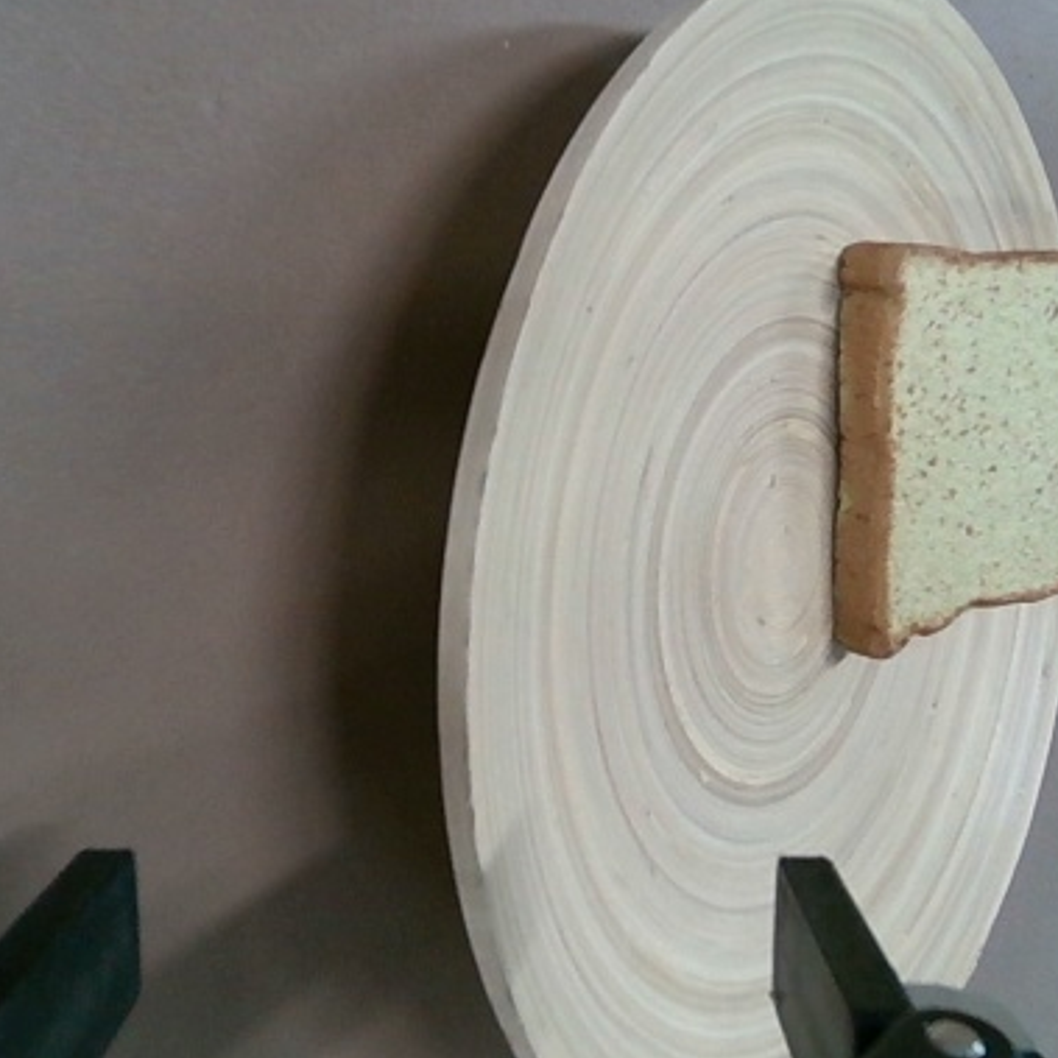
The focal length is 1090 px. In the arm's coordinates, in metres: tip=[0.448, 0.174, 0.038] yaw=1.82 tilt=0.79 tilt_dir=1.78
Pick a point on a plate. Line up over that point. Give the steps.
Plate: at (713, 626)
Spot straight below the gripper: (291, 795)
Gap right in the picture ≈ 0.115 m
Gap up in the picture ≈ 0.010 m
Picture right, in the arm's axes = (cos(yaw), sin(yaw)) = (cos(1.82), sin(1.82)) = (-0.247, 0.969)
Picture up, in the arm's axes = (-sin(yaw), cos(yaw)) = (-0.969, -0.247)
Move = gap right * picture right + gap up * picture up = 0.115 * (-0.247, 0.969) + 0.010 * (-0.969, -0.247) = (-0.038, 0.109) m
New position = tip + move = (0.448, 0.174) + (-0.038, 0.109) = (0.410, 0.283) m
Length of the move = sqrt((-0.038)^2 + 0.109^2) = 0.115 m
Already lined up (within 0.02 m)? 0.115 >= 0.02, so no
